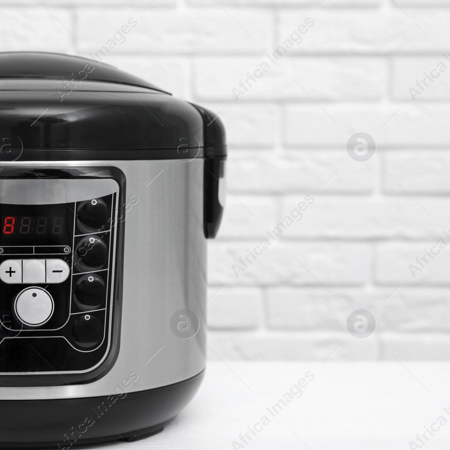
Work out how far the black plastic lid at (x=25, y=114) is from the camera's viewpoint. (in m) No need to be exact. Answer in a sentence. Seen from the camera, the black plastic lid at (x=25, y=114) lies at a depth of 0.74m.
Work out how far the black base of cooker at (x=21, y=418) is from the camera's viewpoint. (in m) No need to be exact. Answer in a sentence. Seen from the camera, the black base of cooker at (x=21, y=418) lies at a depth of 0.75m.
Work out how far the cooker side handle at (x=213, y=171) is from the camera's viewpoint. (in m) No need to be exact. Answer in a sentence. Seen from the camera, the cooker side handle at (x=213, y=171) lies at a depth of 0.83m.
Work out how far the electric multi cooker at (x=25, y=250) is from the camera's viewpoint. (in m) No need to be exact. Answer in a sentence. Seen from the camera, the electric multi cooker at (x=25, y=250) lies at a depth of 0.74m.
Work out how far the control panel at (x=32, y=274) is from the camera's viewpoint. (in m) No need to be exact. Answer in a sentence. Seen from the camera, the control panel at (x=32, y=274) lies at a depth of 0.75m.
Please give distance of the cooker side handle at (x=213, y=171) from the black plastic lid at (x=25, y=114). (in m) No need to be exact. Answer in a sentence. Going straight from the cooker side handle at (x=213, y=171) to the black plastic lid at (x=25, y=114) covers 0.17m.
